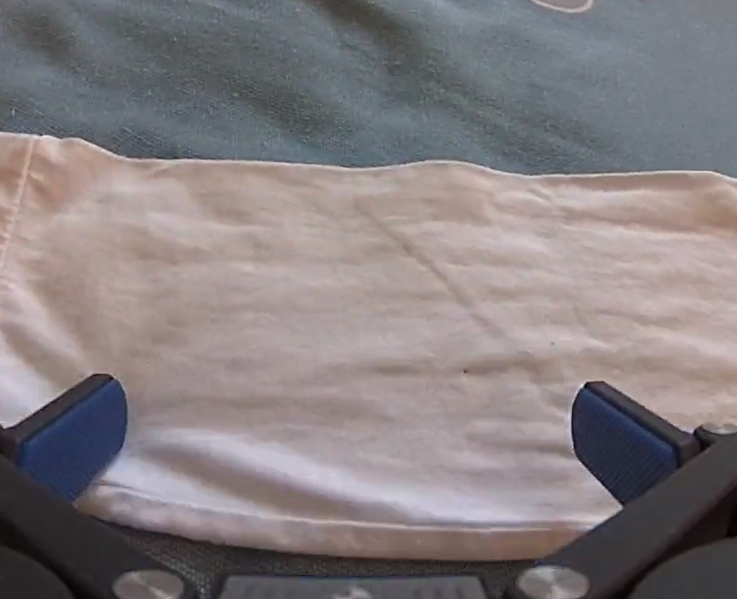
The point at (60, 259) lies at roughly 0.159 metres from the camera.
Measured from the camera, the closer of the point at (350, 228) and the point at (421, 2) is the point at (350, 228).
The camera depth at the point at (639, 251) is 0.208 metres.
The point at (720, 566) appears at a camera distance of 0.059 metres.
The camera depth at the point at (529, 69) is 0.262 metres.
The point at (232, 501) appears at a camera distance of 0.140 metres.
The real-world distance between the point at (720, 566) and the point at (639, 251) is approximately 0.163 metres.
